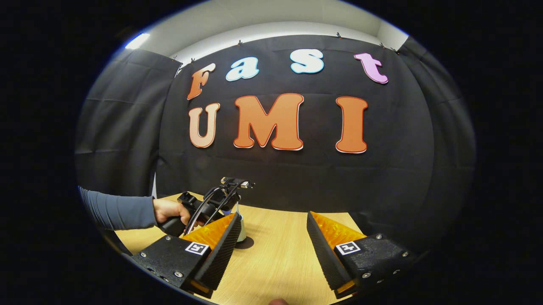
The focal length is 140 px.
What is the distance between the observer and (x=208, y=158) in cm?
77.0

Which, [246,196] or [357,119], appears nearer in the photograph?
[357,119]

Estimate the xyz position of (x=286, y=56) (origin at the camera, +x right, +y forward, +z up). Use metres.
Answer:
(0.071, 0.559, 0.635)

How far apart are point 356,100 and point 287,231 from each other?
72.4 cm

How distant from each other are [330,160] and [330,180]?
0.110 meters

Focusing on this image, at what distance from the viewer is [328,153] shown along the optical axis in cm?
56.3

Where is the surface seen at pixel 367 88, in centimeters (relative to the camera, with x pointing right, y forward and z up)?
(45.4, 45.0, 37.0)

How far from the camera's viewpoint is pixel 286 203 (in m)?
0.668

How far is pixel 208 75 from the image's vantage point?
28.79 inches

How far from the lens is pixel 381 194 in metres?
0.496

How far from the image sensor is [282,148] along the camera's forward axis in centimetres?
61.9

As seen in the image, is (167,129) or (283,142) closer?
(283,142)

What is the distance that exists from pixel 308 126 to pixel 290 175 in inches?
10.75

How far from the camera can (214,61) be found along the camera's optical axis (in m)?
0.706

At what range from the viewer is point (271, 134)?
2.049 ft

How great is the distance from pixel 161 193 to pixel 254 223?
2.769 ft

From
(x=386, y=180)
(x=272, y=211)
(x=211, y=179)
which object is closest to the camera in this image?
(x=386, y=180)
